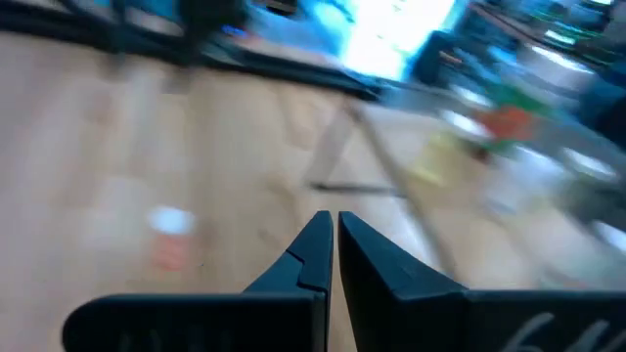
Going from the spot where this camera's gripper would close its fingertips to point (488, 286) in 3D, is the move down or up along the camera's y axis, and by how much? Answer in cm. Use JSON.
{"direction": "down", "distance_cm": 5.8}

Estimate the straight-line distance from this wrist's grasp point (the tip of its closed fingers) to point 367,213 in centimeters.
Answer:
34.5

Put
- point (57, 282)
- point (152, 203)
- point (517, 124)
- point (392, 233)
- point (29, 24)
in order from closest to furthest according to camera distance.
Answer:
point (57, 282)
point (517, 124)
point (152, 203)
point (392, 233)
point (29, 24)

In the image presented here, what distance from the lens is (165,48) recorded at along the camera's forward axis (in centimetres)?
54.6

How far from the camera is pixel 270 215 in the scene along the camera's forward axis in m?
0.385

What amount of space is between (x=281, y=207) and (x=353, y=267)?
0.319 metres

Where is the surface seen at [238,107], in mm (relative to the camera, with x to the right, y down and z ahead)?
(-120, -111, 524)

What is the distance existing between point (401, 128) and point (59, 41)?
1.755 ft

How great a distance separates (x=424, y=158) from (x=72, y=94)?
0.449 m

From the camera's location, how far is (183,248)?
317 mm

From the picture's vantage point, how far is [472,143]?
34.4cm

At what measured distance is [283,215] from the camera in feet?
1.284

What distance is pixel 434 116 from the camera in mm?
393

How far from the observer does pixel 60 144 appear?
13.99 inches

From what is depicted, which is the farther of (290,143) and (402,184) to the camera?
(290,143)

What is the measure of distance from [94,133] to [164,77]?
6.86 inches

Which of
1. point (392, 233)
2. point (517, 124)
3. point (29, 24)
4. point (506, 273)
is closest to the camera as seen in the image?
point (506, 273)

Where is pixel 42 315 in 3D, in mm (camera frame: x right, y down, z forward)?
(-205, 108, 241)

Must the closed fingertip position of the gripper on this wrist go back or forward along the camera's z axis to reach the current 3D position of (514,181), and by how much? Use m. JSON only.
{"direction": "forward", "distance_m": 0.145}

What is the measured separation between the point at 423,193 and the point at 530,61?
0.170 metres

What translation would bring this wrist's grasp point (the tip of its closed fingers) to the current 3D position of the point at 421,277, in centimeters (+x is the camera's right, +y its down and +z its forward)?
(1.2, 0.2, -4.6)

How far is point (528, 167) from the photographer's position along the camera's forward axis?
24.6cm

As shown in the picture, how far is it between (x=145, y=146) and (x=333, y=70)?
0.456 metres

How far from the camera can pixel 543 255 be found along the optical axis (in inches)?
10.35

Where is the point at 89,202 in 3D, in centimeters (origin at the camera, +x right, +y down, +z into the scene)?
(-22.3, 2.9, 31.7)

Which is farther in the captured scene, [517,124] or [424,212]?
[517,124]
